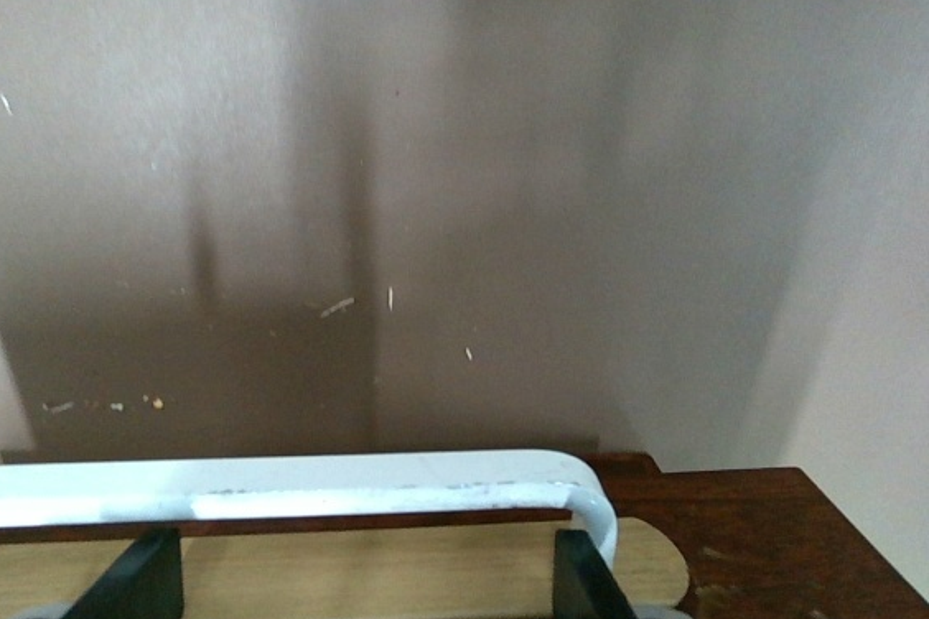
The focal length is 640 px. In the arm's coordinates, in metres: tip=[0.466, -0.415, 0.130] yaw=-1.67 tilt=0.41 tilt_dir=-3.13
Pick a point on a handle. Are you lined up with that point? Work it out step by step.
Handle: at (60, 494)
Spot straight below the gripper: (366, 301)
Gap right in the image ≈ -0.070 m
Gap up in the image ≈ 0.026 m (as if seen from straight overhead; perspective puts the point's pixel below the landing spot)
Image right, in the arm's axes = (cos(yaw), sin(yaw)) = (cos(-1.67), sin(-1.67)) = (-0.099, -0.995)
Image up, in the arm's axes = (-sin(yaw), cos(yaw)) = (0.995, -0.099)
Move = gap right × image right + gap up × image up = -0.070 × (-0.099, -0.995) + 0.026 × (0.995, -0.099) = (0.033, 0.067) m
Goal = tip + move = (0.466, -0.415) + (0.033, 0.067) = (0.499, -0.348) m
Distance to move = √(0.033² + 0.067²) = 0.075 m
Lined up (within 0.02 m)? 0.075 ≥ 0.02, so no
